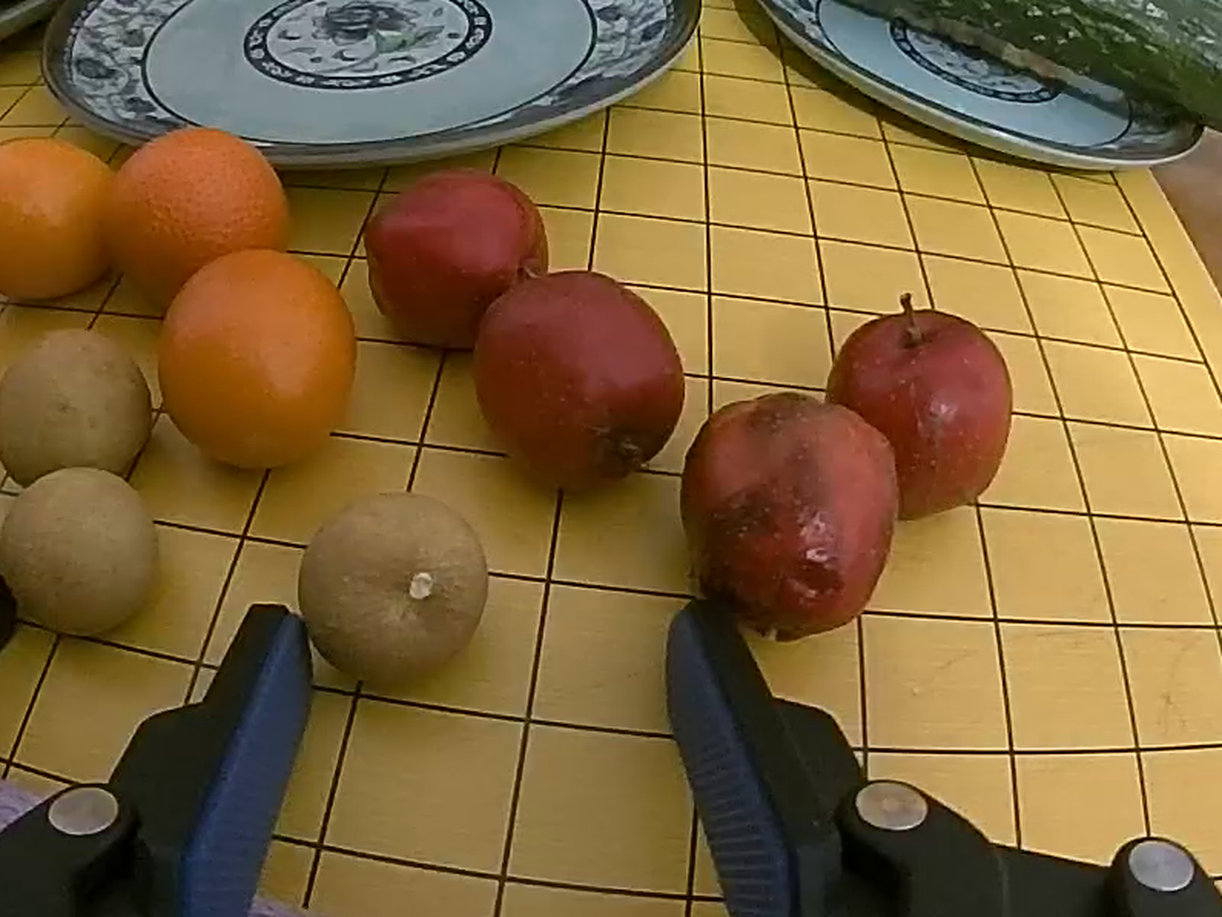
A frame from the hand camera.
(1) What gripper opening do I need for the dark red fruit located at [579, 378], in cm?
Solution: ~2.9 centimetres
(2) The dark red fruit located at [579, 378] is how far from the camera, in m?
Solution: ~0.131 metres
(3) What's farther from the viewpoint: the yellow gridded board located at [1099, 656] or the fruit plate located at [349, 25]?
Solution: The fruit plate
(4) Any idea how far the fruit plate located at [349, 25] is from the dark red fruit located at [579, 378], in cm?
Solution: ~16.0 centimetres
